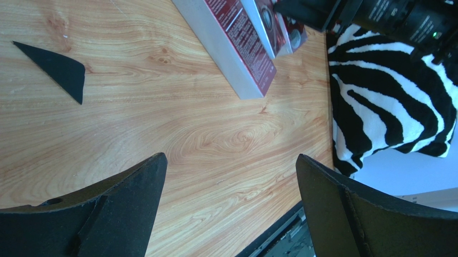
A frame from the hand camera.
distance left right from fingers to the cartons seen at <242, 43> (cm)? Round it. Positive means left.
-1
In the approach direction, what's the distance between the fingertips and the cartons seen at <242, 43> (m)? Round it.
0.18
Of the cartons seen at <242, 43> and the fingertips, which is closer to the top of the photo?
the cartons seen at <242, 43>
